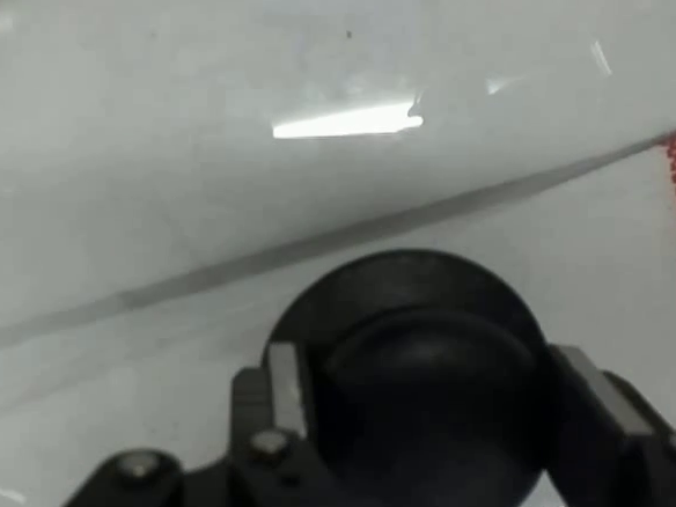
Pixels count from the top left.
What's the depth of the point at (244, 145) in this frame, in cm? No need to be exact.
around 20 centimetres
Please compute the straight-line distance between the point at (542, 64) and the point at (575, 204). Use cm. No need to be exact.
around 3 centimetres
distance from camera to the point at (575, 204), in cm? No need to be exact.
around 21 centimetres
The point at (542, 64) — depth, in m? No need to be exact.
around 0.20 metres
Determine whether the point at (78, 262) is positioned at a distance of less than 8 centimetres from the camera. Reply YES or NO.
NO
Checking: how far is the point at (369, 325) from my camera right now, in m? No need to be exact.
around 0.16 metres
